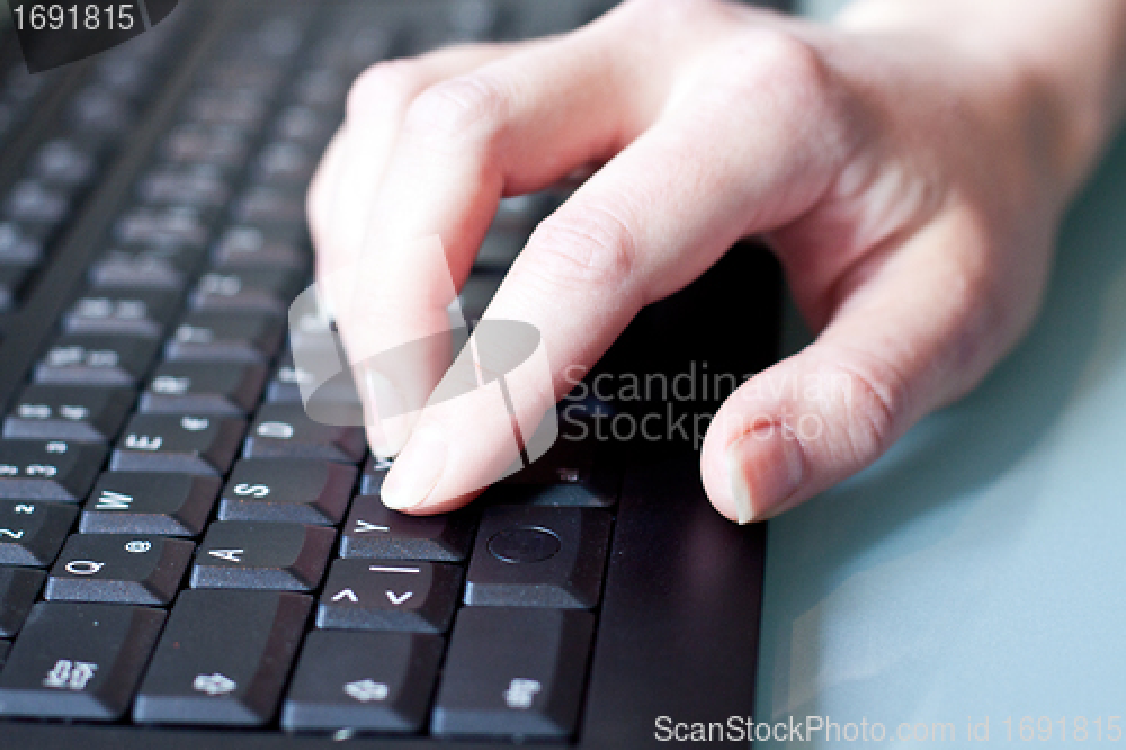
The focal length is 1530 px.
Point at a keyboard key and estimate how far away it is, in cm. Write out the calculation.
Position in the image: (224, 658)
Edge pixels: (133, 719), (307, 597)
Size in the image = √((307 - 133)² + (719 - 597)²) = 213 px
True size ≈ 2.5 cm
Distance = focal length · true size / size in the image = 1530 · 2.5 / 213 = 18.0 cm
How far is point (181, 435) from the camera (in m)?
0.21
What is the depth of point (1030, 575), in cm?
19.6
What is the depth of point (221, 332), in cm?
23.5
